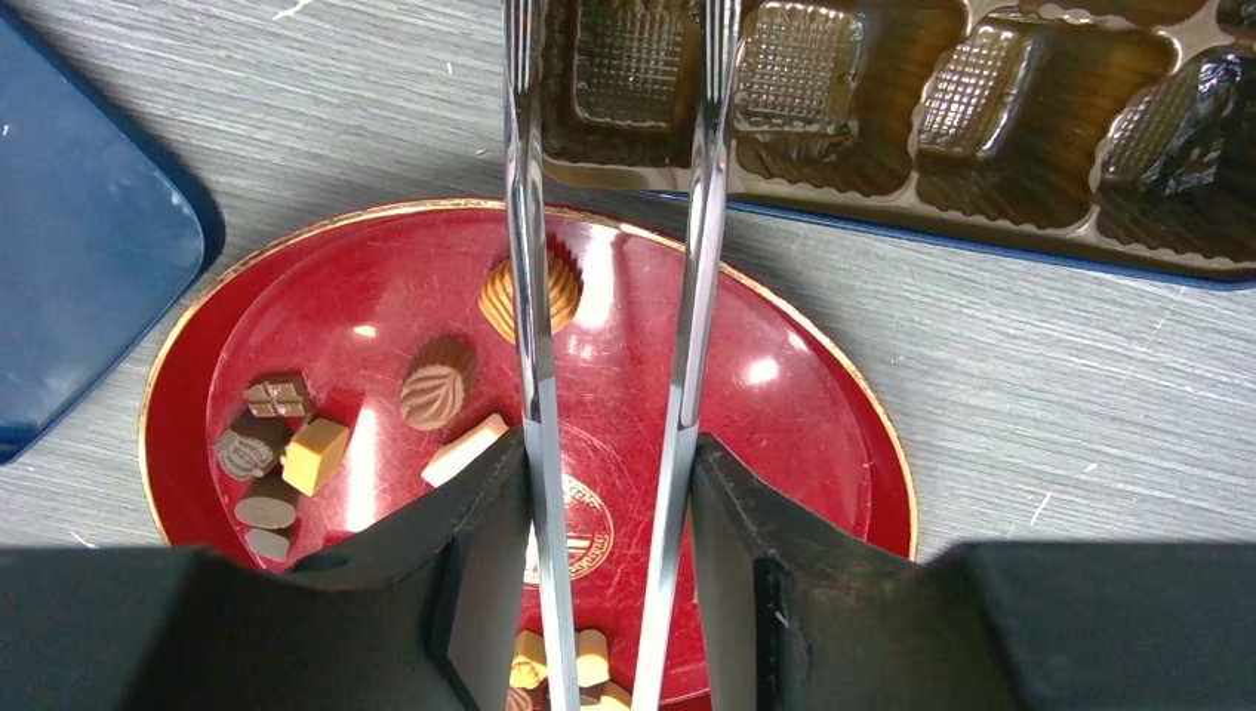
Q: Compared with the blue lid at x=111, y=221, is the red plate at x=325, y=310 further right or left in the photo?
A: Right
Q: The blue lid at x=111, y=221 doesn't move. Which way, right or left, does the chocolate at x=437, y=384 need to travel in the image to reach it?
A: Left
Q: Is the chocolate at x=437, y=384 too wide to be grasped by fingers that can open only to 10 mm? Return a boolean.
A: True
Q: quick one: in the image, would the blue lid at x=111, y=221 go down or up to get to the chocolate at x=437, y=384?
A: Down
